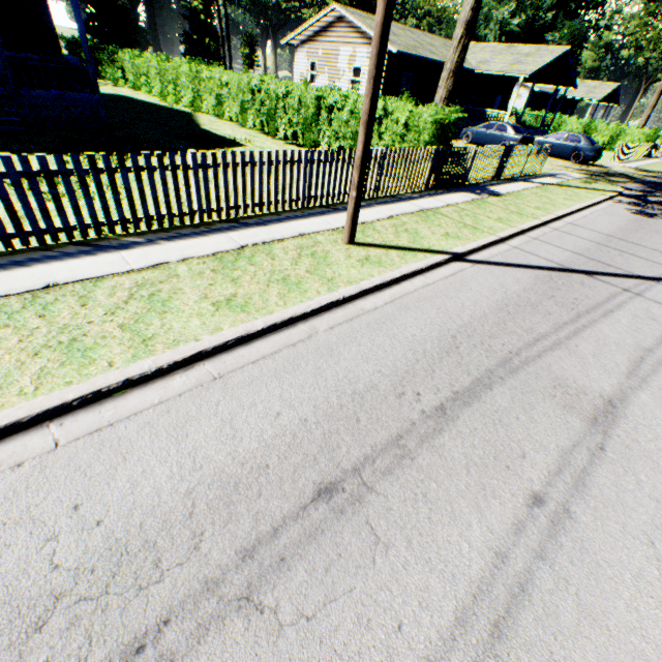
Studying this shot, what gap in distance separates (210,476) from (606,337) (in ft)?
18.7

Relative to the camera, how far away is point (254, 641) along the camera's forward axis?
74.4 inches

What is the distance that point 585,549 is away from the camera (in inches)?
98.3

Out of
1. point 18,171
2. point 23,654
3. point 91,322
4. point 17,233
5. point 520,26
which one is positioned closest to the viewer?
point 23,654

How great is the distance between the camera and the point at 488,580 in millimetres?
2264

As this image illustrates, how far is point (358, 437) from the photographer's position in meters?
3.07

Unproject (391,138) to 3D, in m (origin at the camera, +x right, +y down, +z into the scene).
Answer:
(1.98, -6.31, 10.83)

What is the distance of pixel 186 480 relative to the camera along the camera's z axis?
2.57m

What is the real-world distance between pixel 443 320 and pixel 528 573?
10.3ft

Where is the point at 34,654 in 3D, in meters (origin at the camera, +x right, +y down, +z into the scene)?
(-1.57, 1.71, 1.76)

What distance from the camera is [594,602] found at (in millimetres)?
2230

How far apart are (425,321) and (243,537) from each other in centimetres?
353

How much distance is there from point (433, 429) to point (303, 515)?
149 centimetres

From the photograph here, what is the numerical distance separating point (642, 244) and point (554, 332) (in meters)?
7.06

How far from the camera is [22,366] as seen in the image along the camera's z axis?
3123 mm

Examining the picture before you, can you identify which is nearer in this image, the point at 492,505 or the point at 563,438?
the point at 492,505

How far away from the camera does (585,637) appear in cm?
207

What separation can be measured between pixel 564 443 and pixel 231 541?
3186 mm

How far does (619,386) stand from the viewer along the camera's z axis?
4.09 m

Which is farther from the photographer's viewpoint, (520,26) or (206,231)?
(520,26)

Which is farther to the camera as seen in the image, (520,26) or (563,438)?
(520,26)

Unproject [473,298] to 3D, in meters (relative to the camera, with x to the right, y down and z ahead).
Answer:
(2.36, -0.54, 5.48)

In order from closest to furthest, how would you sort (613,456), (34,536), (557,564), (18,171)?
1. (34,536)
2. (557,564)
3. (613,456)
4. (18,171)
